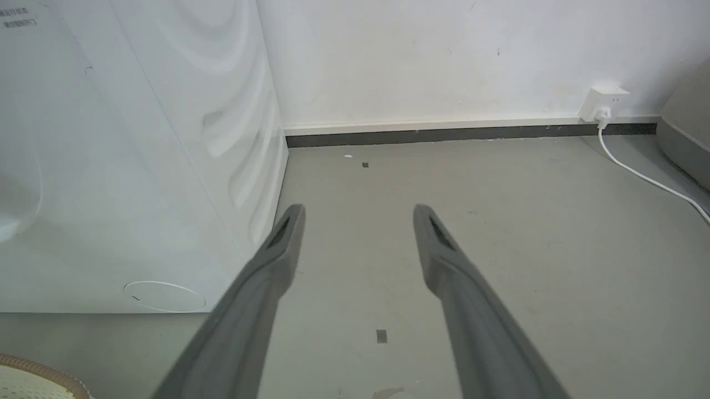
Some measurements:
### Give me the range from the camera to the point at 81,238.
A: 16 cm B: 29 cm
B: 29 cm

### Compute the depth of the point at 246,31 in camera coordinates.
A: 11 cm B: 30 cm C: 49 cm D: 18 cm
C: 49 cm

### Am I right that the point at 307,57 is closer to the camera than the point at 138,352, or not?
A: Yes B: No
B: No

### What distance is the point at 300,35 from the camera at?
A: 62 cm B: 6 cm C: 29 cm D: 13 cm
A: 62 cm

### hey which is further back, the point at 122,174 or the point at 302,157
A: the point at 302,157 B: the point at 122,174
A: the point at 302,157

